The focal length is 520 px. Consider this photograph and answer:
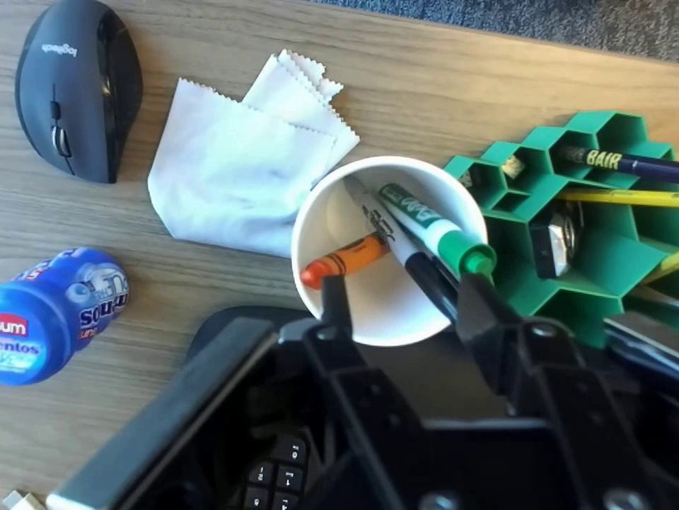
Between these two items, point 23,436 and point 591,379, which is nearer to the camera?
point 591,379

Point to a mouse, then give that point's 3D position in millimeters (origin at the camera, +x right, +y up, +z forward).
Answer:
(76,93), at (-149, 92, 287)

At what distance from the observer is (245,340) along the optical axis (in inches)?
4.67

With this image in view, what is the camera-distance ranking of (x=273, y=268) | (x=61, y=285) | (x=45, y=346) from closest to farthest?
(x=45, y=346) < (x=61, y=285) < (x=273, y=268)

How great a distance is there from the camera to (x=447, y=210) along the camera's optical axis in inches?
10.19

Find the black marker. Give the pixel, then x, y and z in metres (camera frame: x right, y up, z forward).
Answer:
[431, 280], at (0.041, -0.011, 0.238)

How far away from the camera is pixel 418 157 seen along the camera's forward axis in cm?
33.5

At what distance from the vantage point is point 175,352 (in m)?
0.367

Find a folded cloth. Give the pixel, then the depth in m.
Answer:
(245, 163), 0.327 m

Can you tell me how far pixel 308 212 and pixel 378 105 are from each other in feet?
0.405

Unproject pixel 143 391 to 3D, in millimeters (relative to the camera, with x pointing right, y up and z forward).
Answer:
(-144, -100, 375)

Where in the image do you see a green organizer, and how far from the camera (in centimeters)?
[606, 255], 29.2 centimeters

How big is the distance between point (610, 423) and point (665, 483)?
1.4 centimetres

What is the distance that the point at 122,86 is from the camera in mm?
302

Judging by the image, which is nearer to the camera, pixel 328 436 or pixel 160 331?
pixel 328 436

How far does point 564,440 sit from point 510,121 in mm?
276

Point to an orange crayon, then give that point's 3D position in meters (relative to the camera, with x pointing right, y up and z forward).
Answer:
[353, 258], at (0.007, -0.002, 0.260)

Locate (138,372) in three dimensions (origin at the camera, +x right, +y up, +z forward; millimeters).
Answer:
(-146, -86, 371)

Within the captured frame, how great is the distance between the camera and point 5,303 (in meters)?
0.254

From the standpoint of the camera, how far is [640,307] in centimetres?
30.2

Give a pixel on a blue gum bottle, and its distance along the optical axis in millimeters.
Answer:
(48,311), 261 millimeters

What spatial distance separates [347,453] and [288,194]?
0.819 ft

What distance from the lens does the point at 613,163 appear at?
27.1 centimetres
